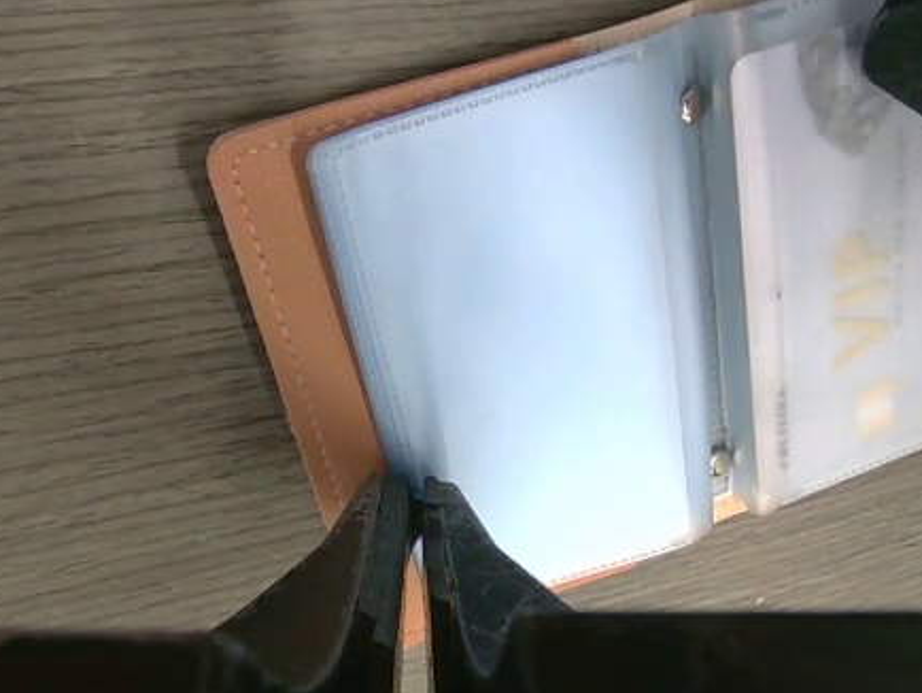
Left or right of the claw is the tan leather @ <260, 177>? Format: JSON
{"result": "left"}
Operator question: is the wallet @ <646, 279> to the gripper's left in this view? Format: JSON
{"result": false}
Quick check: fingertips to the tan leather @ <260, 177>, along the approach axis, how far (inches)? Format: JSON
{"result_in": 0.9}
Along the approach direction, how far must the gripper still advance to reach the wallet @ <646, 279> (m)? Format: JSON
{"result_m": 0.027}
